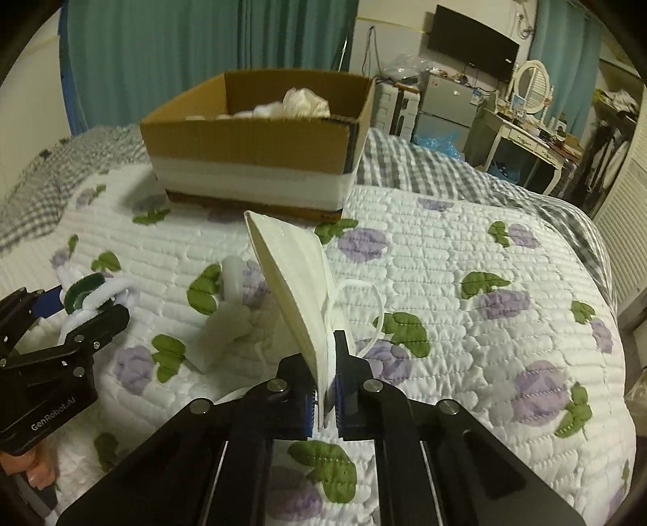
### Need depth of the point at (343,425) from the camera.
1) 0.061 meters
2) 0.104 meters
1) 0.061 meters

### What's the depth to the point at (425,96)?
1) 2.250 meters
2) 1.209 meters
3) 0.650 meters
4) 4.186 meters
2) 1.209 meters

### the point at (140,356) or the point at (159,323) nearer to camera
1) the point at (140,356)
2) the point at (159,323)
1) the point at (140,356)

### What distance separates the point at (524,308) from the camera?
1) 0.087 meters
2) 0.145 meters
2) 0.145 meters

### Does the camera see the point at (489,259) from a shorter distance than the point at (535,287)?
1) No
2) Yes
1) No

